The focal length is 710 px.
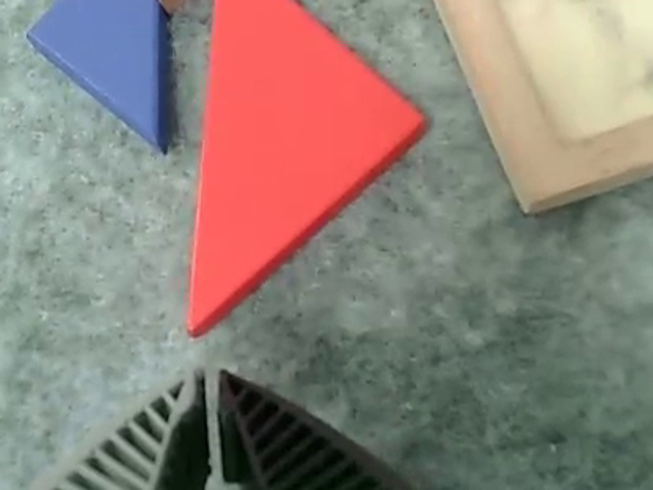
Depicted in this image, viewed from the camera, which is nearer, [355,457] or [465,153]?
[355,457]

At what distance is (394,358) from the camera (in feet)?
0.489

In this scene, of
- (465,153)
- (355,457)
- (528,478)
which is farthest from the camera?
(465,153)

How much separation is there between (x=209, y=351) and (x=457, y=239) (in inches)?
2.32

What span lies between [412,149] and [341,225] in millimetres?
23

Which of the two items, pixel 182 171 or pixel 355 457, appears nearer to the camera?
pixel 355 457

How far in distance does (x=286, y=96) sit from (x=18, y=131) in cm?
7.0

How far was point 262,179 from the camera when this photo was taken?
15.3 cm

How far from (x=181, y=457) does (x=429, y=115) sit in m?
0.097

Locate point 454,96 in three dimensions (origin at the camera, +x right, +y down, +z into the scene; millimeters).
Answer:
(29, -33, 165)

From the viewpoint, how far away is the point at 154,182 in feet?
0.544

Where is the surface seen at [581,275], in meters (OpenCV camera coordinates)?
(0.052, 0.006, 0.151)

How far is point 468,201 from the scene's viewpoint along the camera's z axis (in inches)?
6.20

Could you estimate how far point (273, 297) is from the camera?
155mm

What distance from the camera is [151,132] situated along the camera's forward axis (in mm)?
160

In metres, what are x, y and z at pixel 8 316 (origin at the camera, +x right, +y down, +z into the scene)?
(-0.074, 0.017, 0.160)

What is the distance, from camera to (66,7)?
172 mm

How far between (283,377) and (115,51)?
86 millimetres

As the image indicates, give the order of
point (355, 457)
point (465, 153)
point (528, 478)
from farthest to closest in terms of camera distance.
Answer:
point (465, 153), point (528, 478), point (355, 457)

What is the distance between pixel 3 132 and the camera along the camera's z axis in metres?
0.174

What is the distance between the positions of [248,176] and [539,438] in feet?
0.263

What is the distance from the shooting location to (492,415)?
14.4 centimetres

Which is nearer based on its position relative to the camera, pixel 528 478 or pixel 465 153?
pixel 528 478
